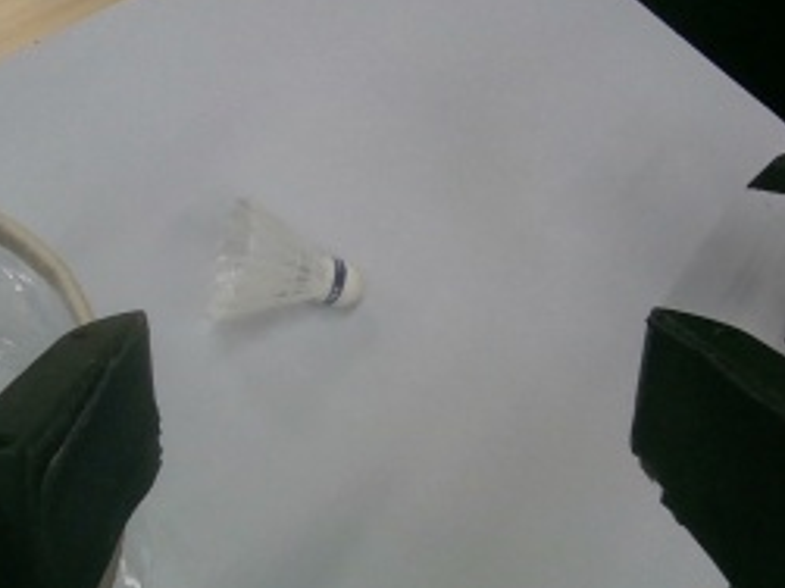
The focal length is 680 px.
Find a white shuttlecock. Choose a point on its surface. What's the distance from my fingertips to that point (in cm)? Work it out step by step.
Where the fingertips would meet: at (387, 355), depth ~ 11.4 cm
White shuttlecock: at (276, 270), depth ~ 33.6 cm
Forward = object depth - fingertip depth = 33.6 - 11.4 = 22.2 cm
Right of the fingertips ~ -3.6 cm
Down from the fingertips ~ -2.7 cm
Straight-line distance = sqrt(forward**2 + right**2 + down**2) = sqrt(22.2**2 + (-3.6)**2 + (-2.7)**2) = 22.7 cm
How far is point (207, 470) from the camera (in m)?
0.332
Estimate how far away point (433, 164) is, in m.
0.433
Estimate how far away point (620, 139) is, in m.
0.477
